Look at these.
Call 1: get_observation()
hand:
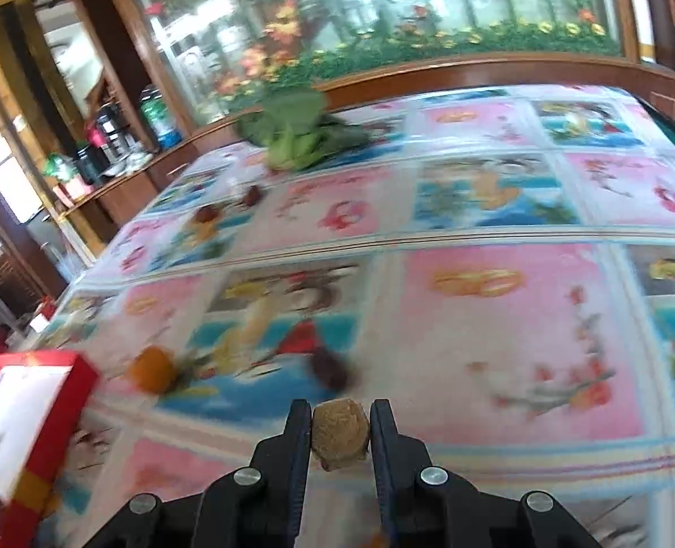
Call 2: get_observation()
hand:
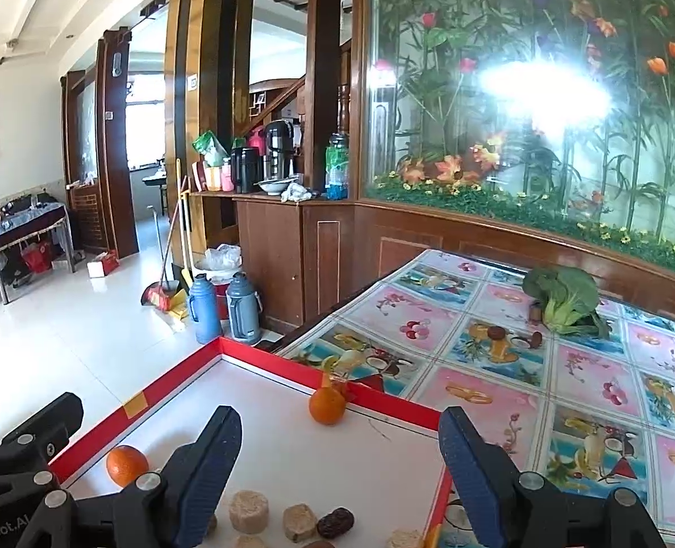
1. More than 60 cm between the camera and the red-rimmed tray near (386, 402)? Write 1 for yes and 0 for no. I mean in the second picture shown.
0
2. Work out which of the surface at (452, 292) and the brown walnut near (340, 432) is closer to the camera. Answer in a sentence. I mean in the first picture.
The brown walnut near (340, 432) is closer to the camera.
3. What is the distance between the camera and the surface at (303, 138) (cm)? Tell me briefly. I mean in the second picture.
157.7 cm, roughly.
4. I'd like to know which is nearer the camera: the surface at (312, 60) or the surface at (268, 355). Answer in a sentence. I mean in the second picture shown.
The surface at (268, 355) is the nearer one.
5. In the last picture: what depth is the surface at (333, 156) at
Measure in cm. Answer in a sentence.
I'd estimate 148.2 cm.
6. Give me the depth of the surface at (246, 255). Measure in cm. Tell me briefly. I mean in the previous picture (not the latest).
28.8 cm from the camera.
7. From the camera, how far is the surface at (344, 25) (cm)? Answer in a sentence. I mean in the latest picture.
The depth is 150.2 cm.
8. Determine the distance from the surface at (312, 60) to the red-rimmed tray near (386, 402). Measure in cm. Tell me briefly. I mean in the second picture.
approx 159.5 cm
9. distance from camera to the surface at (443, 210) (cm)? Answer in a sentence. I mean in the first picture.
The depth is 24.6 cm.
